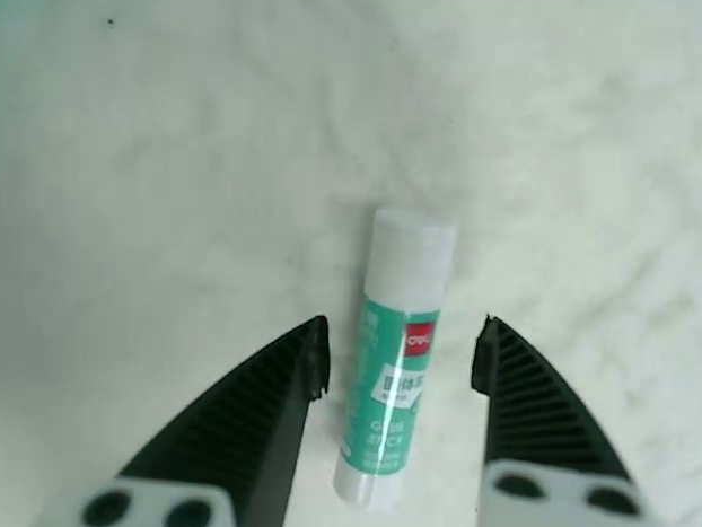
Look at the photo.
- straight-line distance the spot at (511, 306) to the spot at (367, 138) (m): 0.06
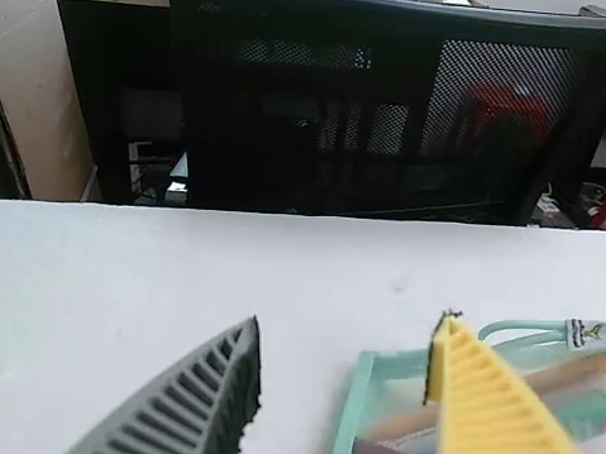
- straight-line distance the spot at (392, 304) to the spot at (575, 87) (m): 0.35
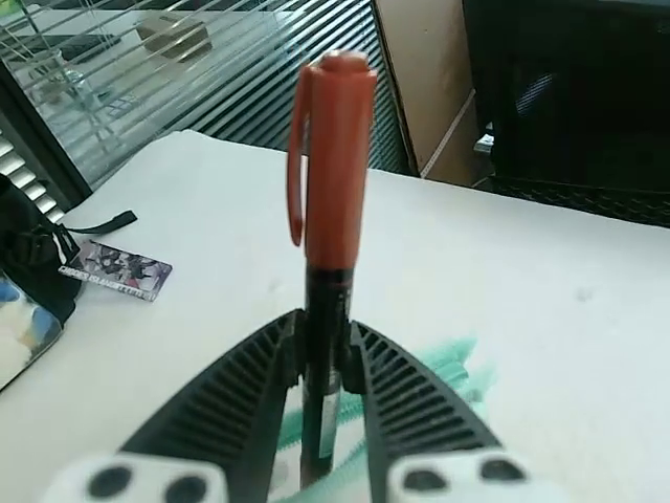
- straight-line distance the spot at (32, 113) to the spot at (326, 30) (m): 0.65
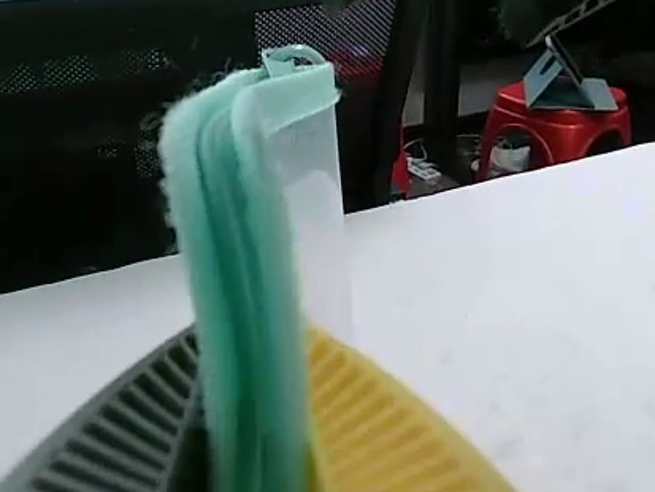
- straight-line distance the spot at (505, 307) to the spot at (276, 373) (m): 0.36
